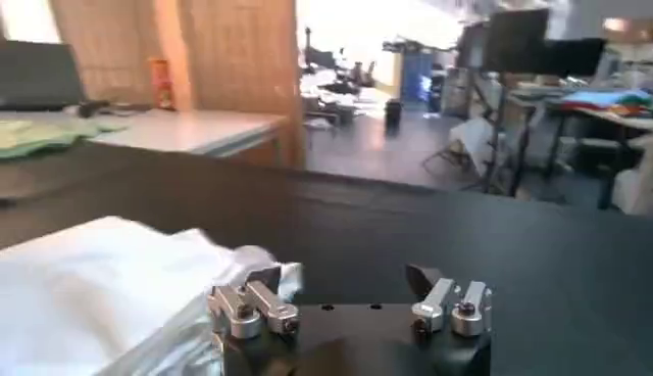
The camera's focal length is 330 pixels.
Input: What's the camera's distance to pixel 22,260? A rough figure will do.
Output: 332 millimeters.
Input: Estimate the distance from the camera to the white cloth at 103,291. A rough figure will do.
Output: 286 millimeters.
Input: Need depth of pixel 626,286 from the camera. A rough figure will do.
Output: 339 millimeters.
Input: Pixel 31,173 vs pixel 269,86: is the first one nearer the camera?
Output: Yes.
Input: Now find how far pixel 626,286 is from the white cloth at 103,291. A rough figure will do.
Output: 507 millimeters.
